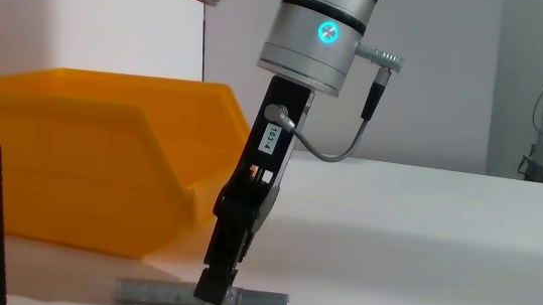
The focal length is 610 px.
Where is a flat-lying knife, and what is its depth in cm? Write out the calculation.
Pixel: (258, 302)
Edges: (114, 291), (288, 303)
Span in pixels = √((288 - 114)² + (303 - 291)²) = 174 px
True span ≈ 11.3 cm
Depth = focal length · true span / span in pixels = 610 · 11.3 / 174 = 39.6 cm
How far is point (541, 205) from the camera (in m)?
0.635
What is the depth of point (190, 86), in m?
0.550
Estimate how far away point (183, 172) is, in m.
0.564
